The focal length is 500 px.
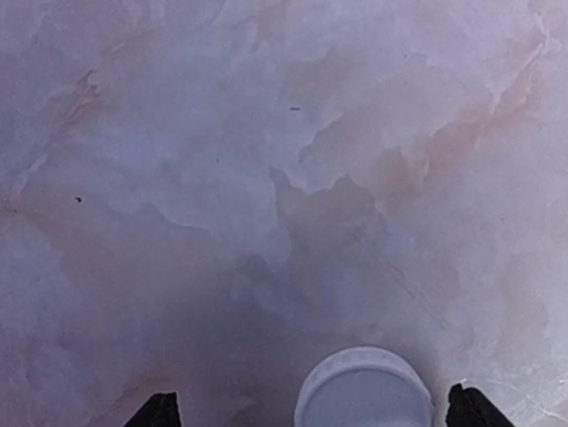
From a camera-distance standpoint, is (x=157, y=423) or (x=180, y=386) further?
(x=180, y=386)

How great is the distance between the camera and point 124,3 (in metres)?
0.121

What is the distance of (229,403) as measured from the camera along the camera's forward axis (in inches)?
4.32

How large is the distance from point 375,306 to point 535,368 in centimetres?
4.3

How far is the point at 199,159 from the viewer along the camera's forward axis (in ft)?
0.377

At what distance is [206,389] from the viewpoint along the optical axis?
0.362 ft

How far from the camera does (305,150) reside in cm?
11.3

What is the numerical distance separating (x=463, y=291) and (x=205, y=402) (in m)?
0.065

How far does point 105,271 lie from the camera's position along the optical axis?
0.376 feet

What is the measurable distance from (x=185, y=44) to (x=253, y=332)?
2.82 inches

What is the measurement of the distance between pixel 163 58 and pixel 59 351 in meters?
0.079

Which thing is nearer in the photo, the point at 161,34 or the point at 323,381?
the point at 323,381

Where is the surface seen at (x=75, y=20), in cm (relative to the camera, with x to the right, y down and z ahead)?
(-5.8, -5.2, 12.1)

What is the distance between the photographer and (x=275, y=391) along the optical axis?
0.358ft

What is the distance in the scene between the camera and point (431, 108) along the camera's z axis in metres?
0.112

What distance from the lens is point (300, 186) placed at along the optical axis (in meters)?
0.113

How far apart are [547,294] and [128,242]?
10.1 centimetres

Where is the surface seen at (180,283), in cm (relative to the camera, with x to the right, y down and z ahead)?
(-2.4, 1.6, 11.3)

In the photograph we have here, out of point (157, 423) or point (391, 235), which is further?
point (391, 235)

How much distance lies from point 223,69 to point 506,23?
0.241 ft

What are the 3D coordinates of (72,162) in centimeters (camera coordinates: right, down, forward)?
(-5.4, -1.2, 11.8)
